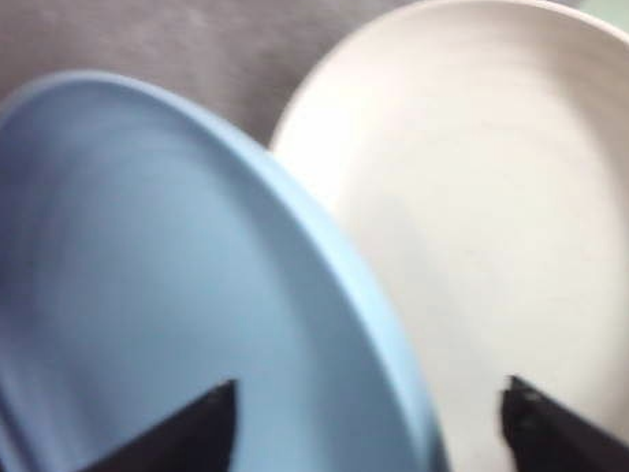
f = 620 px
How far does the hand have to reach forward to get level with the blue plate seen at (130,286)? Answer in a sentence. To be level with the blue plate seen at (130,286), the gripper must still advance 62 mm.
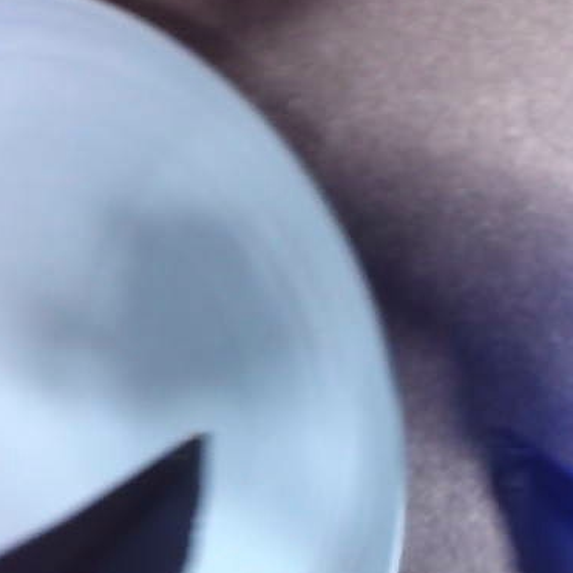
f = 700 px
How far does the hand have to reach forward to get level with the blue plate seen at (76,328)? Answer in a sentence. To be level with the blue plate seen at (76,328), the gripper must still advance 43 mm.
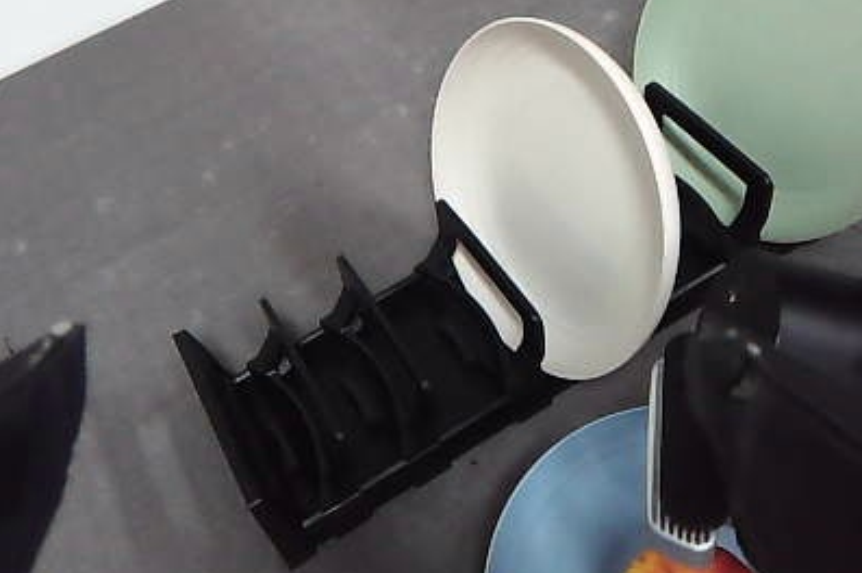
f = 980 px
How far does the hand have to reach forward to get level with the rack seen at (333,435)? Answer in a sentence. To be level with the rack seen at (333,435), the gripper must still advance 344 mm.
